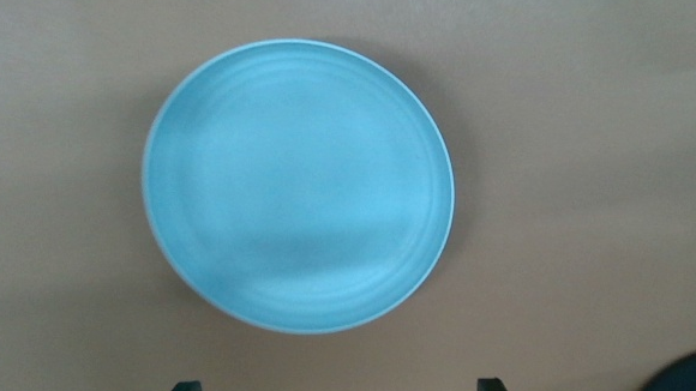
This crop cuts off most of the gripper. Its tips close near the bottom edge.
To get my fingers lined up with the blue plate at (299, 191), which way and how far do I move sideways?
Around 1.5 inches left.
how far till the fingertips are even with the blue plate at (299, 191)
6.4 inches along the approach axis.
